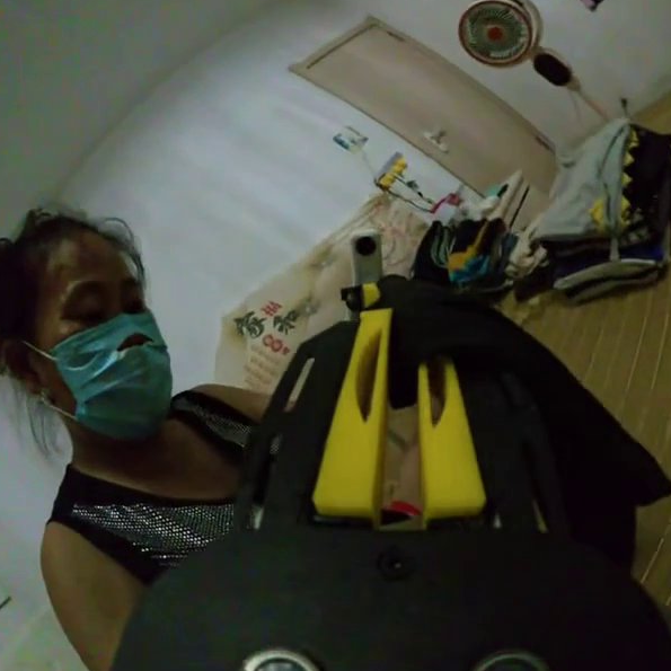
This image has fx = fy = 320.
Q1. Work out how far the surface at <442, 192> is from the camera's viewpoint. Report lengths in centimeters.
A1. 186.4 centimeters

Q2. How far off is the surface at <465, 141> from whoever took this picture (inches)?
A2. 75.1 inches

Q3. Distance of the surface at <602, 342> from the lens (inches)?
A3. 19.5 inches

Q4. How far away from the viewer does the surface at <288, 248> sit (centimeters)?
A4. 175.2 centimeters

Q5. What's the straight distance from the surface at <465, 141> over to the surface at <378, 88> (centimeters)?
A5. 76.0 centimeters

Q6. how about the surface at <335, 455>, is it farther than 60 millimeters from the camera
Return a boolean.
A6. True

